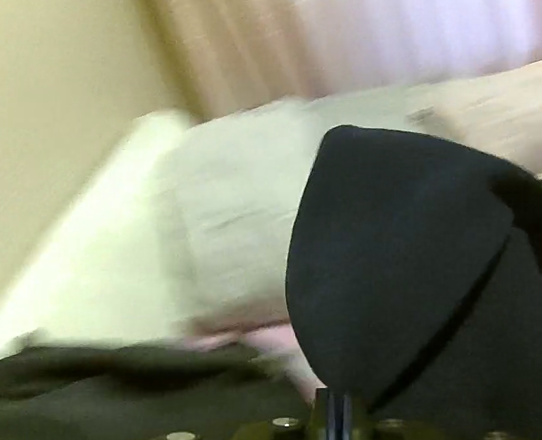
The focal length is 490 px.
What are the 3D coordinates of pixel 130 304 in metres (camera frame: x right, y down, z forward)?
(-0.238, 0.133, 0.778)

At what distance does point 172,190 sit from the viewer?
893 millimetres

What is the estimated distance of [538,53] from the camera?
1497 millimetres

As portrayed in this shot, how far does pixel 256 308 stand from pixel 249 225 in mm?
135

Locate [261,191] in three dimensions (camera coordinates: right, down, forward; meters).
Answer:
(-0.017, -0.048, 0.815)

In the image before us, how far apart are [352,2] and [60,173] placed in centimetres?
108.6

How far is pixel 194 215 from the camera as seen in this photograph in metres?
0.841

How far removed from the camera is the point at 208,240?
808mm

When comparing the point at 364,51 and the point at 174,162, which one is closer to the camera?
the point at 174,162

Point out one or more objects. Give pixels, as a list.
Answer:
- dark navy fabric garment (417, 258)

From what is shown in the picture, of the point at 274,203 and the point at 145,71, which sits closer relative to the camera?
the point at 274,203

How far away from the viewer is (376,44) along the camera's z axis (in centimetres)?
157.8

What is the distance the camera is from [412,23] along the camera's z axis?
1521 millimetres

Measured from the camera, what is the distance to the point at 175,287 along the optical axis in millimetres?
821

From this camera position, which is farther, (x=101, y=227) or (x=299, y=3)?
(x=299, y=3)

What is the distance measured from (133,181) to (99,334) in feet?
1.183

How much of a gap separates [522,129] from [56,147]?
91.8 cm

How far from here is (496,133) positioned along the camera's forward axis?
73.0 cm
